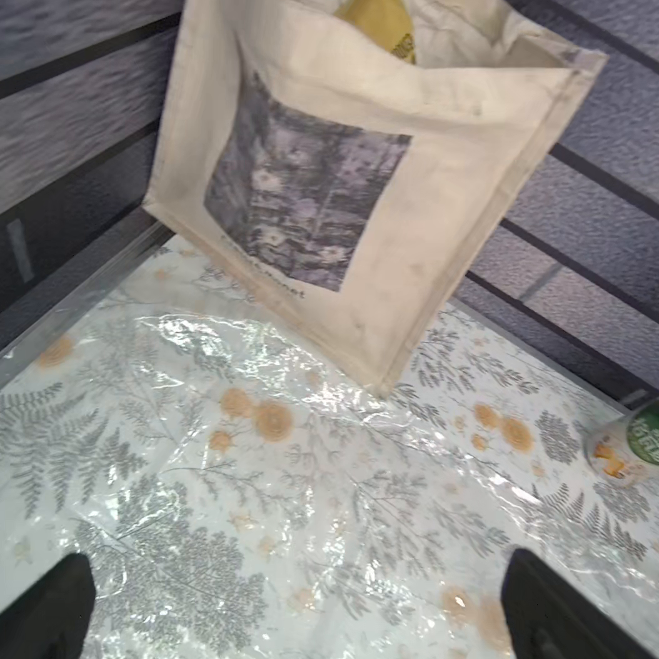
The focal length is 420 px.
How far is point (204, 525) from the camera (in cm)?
34.4
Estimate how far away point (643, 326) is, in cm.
52.1
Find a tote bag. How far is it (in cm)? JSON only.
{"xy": [341, 169], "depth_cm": 30.4}
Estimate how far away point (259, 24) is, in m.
0.249
